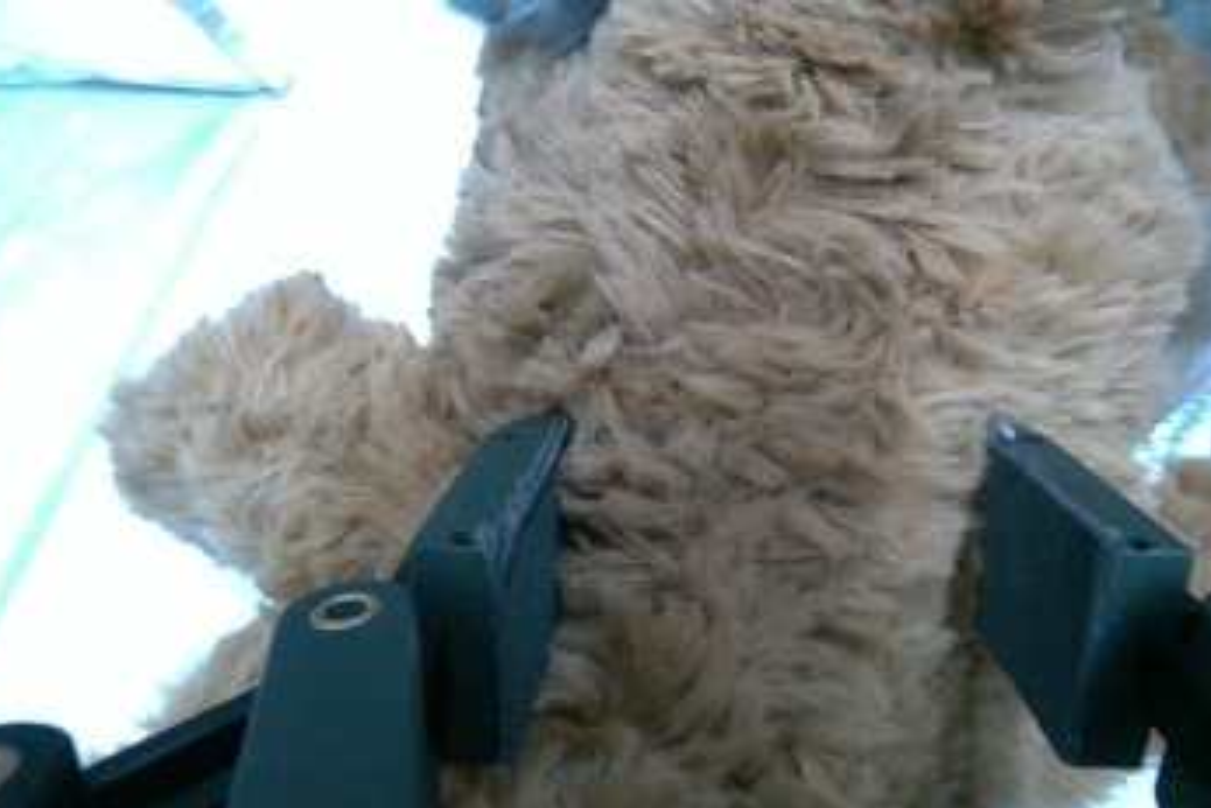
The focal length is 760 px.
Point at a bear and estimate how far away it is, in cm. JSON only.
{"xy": [792, 260], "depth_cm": 9.7}
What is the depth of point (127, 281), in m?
0.244
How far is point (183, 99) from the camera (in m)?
0.275
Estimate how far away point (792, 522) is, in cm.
9.2
